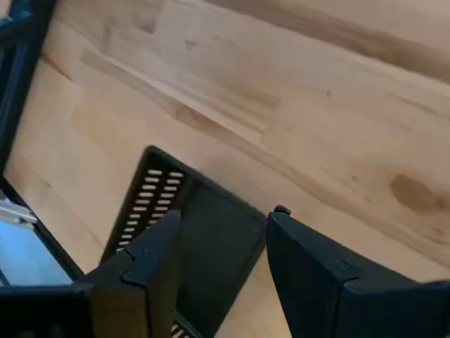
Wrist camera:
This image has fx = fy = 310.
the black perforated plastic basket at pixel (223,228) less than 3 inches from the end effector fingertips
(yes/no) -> No
